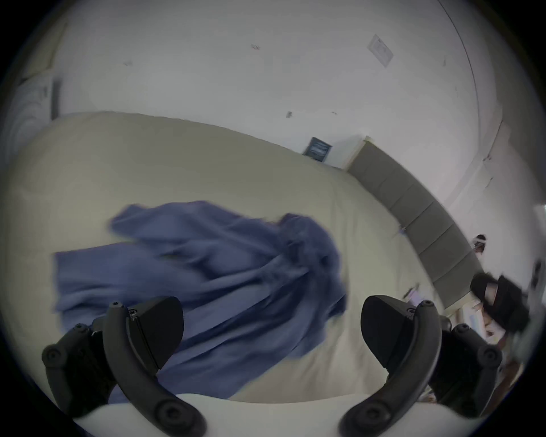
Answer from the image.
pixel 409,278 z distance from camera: 0.485 metres
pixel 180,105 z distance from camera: 0.659 metres
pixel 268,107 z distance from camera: 0.755 metres
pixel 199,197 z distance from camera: 0.308 metres
